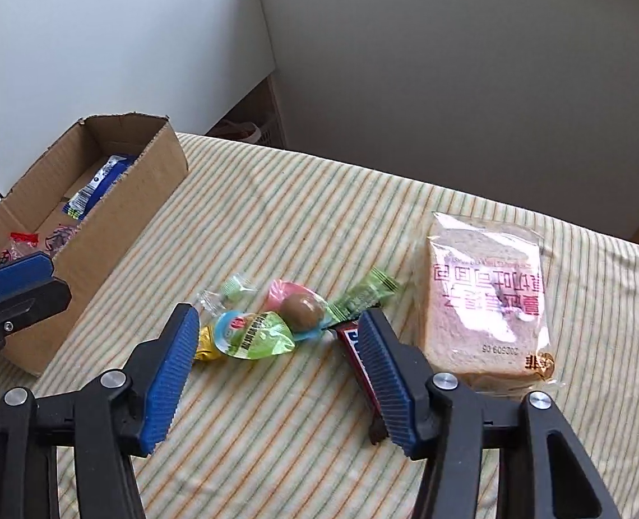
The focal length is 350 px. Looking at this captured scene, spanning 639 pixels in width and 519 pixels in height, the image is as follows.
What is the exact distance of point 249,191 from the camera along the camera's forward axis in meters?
0.295

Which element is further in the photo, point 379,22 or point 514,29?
point 379,22

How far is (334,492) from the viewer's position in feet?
0.531

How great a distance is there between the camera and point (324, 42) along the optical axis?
60.6 centimetres

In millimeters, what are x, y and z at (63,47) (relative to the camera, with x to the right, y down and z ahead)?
(-312, -259, 279)

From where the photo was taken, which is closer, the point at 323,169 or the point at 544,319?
the point at 544,319

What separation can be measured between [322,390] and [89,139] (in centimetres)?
38.5

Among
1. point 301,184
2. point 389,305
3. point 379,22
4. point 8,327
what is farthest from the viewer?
point 379,22

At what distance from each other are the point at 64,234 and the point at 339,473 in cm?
28.2

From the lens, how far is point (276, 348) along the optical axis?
19.9 centimetres

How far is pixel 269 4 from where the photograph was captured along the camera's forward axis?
1.875 ft

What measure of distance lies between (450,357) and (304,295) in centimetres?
10.0

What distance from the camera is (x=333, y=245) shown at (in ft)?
0.840

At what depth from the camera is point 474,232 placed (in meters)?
0.205

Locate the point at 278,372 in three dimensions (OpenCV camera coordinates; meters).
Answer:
(-0.024, 0.071, 0.208)

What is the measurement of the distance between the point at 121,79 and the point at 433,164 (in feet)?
2.147

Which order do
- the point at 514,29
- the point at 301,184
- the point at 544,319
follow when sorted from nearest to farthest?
the point at 544,319 → the point at 301,184 → the point at 514,29

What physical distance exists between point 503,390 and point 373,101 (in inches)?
25.88

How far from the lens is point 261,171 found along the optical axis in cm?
30.7

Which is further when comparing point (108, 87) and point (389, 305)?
point (108, 87)

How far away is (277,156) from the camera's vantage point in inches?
12.52

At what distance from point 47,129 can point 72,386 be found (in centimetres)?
32.1

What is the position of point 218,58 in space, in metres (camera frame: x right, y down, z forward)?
(-0.179, -0.373, 0.543)
